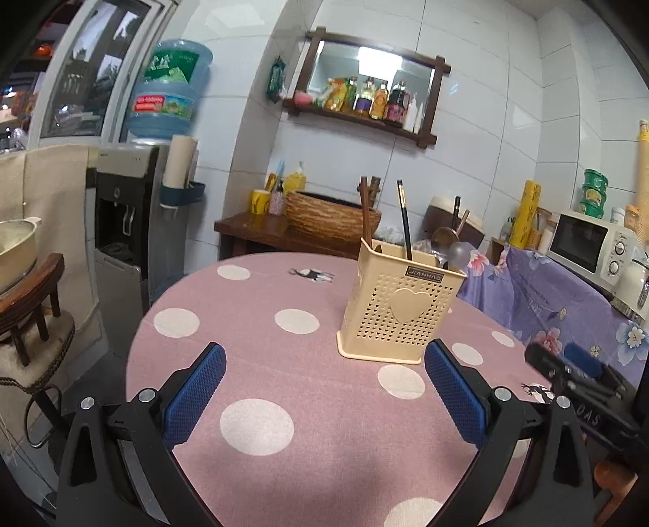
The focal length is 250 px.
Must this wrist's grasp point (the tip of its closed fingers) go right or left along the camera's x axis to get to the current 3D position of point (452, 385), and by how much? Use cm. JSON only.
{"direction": "right", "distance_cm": 4.9}

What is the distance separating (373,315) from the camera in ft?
1.02

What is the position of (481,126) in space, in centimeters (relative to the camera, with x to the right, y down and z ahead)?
(84.2, -78.9, 97.8)

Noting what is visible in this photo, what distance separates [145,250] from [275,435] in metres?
0.78

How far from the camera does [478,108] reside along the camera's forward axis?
0.94 m

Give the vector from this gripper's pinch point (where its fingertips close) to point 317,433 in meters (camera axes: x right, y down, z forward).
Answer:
(-0.008, 0.124, 0.076)

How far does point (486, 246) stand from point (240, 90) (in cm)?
143.4

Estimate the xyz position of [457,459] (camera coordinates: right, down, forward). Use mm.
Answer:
(145, 206, 186)

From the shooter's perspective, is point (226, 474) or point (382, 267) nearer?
point (226, 474)

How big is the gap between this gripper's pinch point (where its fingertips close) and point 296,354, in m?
0.20

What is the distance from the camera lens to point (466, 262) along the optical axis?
0.31 m

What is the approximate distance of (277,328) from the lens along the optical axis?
357 millimetres

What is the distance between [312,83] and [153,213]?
994mm

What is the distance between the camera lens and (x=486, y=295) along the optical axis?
747 millimetres

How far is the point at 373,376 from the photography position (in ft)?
1.00

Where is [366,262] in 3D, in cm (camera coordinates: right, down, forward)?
(4.8, -1.1, 28.8)

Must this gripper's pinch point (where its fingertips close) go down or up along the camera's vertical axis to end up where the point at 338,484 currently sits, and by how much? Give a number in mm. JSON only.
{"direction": "down", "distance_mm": 149}

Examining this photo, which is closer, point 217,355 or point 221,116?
point 217,355

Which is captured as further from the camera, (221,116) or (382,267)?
(221,116)

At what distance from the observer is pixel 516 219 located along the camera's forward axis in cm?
97.2

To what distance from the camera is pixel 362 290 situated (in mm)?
296

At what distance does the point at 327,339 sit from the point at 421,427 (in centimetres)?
18.8

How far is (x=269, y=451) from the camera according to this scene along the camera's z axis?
0.18 meters

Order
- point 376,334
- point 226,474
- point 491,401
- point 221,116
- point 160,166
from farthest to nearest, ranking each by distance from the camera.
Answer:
point 221,116 > point 160,166 > point 376,334 > point 226,474 > point 491,401

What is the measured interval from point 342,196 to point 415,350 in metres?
1.00

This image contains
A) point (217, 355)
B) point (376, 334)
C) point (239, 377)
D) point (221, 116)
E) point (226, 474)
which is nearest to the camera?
point (217, 355)

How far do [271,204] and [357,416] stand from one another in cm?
102.7
